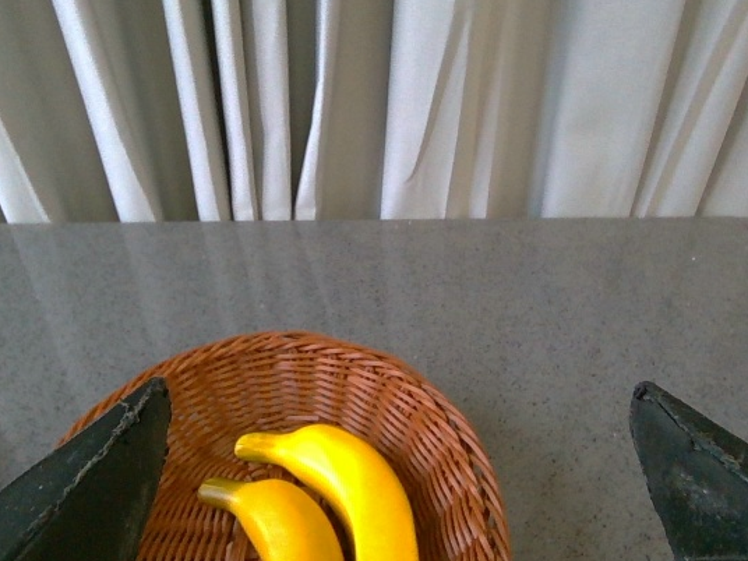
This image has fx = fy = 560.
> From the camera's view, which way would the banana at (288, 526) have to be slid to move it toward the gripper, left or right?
right
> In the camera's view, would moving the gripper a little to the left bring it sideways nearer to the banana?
yes
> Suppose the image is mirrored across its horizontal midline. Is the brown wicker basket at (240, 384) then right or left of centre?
left
